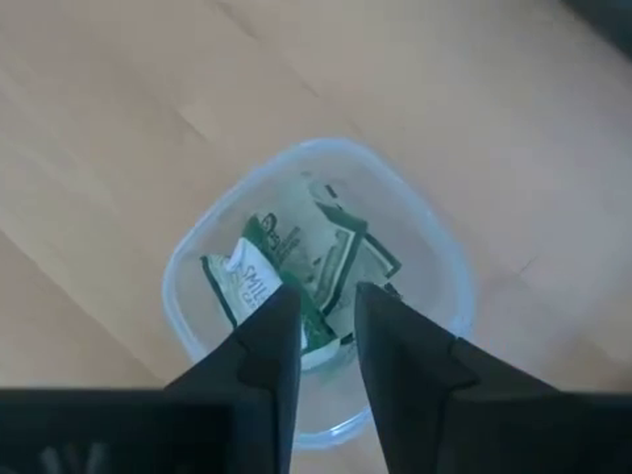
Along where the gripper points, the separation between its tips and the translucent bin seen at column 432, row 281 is 2.6 inches.
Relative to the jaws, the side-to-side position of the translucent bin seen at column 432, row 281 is 2.1 inches right.
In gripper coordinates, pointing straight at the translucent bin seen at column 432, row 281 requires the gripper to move down.
